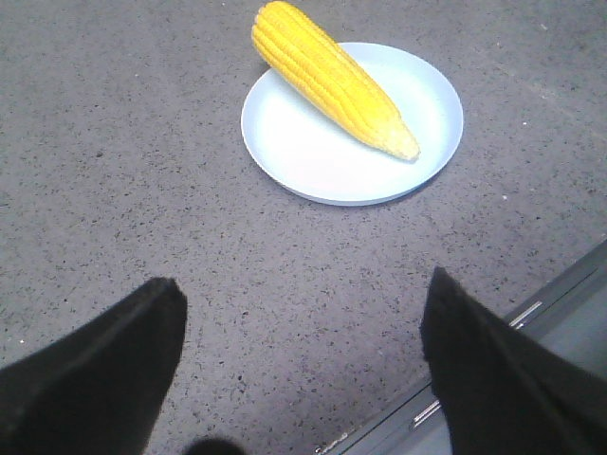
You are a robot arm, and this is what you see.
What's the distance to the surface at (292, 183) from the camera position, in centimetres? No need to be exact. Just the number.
36
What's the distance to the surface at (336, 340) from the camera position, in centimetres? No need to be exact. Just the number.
30
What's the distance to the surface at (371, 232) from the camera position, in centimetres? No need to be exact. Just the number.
34
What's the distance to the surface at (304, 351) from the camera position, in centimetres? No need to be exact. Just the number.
30
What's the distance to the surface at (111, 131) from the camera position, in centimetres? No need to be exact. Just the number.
42
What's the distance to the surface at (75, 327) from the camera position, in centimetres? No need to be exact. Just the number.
32
